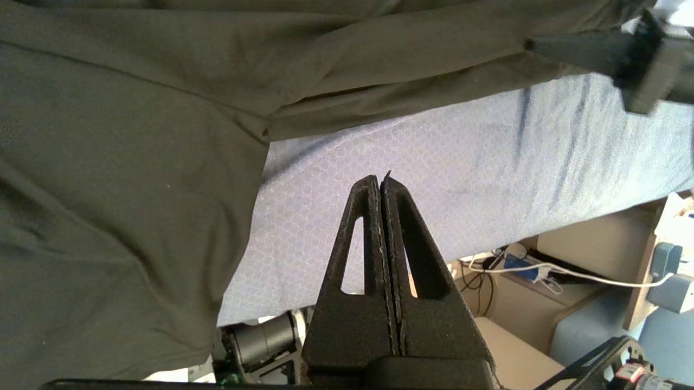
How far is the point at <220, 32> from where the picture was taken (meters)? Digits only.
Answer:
0.18
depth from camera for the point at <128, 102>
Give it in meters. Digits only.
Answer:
0.16
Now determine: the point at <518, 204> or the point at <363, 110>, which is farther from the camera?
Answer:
point at <518, 204>
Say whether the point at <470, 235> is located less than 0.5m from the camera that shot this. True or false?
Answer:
true
